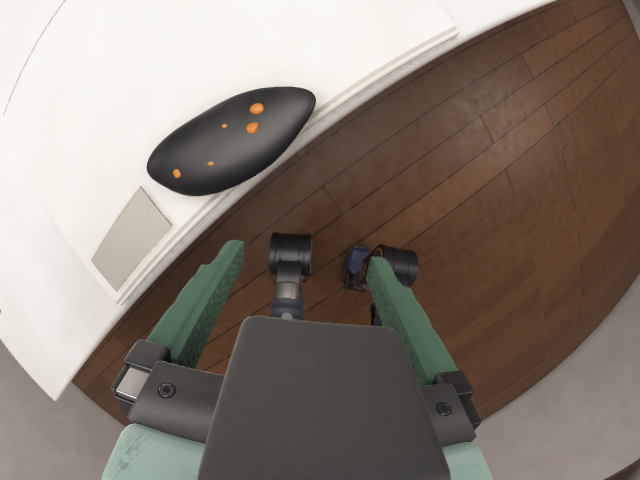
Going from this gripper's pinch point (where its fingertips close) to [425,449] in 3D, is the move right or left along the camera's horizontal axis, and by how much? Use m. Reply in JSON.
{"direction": "right", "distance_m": 0.022}

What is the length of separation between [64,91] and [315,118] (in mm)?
377

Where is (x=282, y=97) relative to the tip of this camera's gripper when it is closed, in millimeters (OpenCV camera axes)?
(-26, -144, 49)

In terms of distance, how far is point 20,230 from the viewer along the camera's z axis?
291 mm

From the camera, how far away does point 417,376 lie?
8.2cm

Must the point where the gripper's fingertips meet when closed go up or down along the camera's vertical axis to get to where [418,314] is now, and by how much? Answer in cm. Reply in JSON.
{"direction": "down", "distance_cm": 2.0}

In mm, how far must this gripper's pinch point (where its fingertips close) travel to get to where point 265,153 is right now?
119

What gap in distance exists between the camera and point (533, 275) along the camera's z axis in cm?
121.5

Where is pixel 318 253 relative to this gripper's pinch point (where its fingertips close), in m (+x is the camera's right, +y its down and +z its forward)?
(0.002, 0.044, 0.959)

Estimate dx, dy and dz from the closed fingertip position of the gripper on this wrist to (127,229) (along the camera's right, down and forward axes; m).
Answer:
(-0.245, -0.027, 0.117)

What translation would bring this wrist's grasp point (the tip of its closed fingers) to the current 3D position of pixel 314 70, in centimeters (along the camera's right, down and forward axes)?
(0.3, -18.6, 6.5)

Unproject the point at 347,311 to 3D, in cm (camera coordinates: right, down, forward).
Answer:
(13.2, 34.4, 124.0)

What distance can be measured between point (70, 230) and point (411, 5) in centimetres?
55.8

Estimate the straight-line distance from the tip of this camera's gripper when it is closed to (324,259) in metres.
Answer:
0.973

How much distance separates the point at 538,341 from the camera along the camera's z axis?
1.441 m

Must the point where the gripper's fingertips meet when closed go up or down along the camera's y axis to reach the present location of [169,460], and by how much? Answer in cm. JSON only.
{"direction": "down", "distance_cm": 2.8}

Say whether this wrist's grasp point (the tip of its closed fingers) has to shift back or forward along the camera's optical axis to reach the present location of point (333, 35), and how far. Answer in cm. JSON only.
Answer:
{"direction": "forward", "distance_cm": 5.0}

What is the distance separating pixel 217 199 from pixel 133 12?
0.286 metres

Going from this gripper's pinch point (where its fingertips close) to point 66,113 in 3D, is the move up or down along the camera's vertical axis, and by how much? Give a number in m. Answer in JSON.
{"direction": "up", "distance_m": 0.194}

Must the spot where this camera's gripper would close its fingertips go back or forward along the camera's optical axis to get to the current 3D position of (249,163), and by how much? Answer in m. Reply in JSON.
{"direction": "forward", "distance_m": 0.065}
